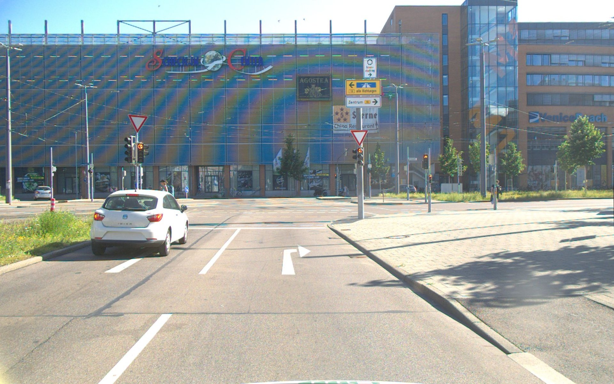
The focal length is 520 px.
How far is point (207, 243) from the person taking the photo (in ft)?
47.8

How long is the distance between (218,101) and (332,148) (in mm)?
18574

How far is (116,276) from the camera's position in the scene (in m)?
8.99

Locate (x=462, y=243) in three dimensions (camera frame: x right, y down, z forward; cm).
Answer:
(376, 129, 1287)

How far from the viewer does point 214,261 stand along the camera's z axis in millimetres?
11043

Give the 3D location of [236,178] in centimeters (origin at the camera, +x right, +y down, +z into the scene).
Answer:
(-1153, -152, 7893)

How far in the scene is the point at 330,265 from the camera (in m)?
10.8

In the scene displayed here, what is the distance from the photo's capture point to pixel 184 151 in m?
78.0

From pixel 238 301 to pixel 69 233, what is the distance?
891 cm

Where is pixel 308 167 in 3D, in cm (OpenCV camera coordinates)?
(-55, -304, 7691)

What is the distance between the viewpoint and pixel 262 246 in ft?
45.9

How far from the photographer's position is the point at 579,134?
43647 mm

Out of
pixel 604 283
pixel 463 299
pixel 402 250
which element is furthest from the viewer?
pixel 402 250

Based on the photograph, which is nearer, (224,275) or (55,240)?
(224,275)

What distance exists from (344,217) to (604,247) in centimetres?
1638

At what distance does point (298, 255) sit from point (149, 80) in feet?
236

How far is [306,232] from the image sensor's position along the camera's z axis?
18.3m

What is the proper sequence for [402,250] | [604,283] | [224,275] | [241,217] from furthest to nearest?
[241,217]
[402,250]
[224,275]
[604,283]

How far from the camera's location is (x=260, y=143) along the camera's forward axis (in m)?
78.3

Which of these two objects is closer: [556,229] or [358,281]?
[358,281]

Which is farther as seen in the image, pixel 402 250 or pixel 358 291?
pixel 402 250

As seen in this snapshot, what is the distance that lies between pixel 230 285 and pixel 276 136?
232 ft

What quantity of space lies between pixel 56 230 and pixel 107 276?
555 cm
